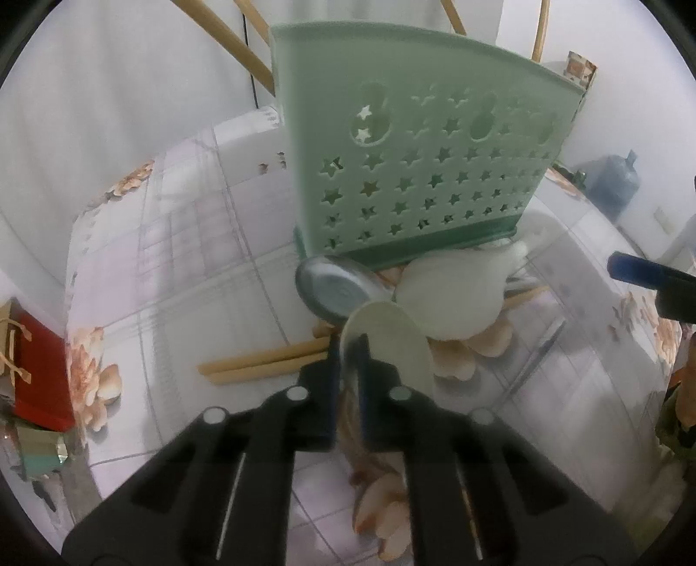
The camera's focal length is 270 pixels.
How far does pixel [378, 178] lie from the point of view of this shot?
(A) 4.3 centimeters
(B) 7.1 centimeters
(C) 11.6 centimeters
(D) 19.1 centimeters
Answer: C
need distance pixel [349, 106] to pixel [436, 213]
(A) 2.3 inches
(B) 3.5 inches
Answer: B
